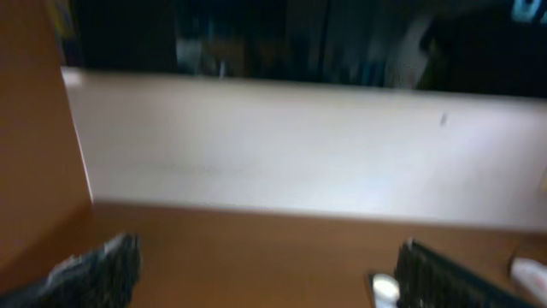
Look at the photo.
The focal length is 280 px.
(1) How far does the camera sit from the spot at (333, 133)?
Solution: approx. 79.7 cm
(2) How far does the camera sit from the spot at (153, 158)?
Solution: approx. 83.0 cm
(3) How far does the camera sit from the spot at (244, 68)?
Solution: approx. 77.5 cm
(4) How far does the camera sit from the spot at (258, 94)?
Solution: approx. 76.5 cm
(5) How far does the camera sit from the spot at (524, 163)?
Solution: approx. 82.0 cm
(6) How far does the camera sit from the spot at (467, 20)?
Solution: approx. 74.3 cm
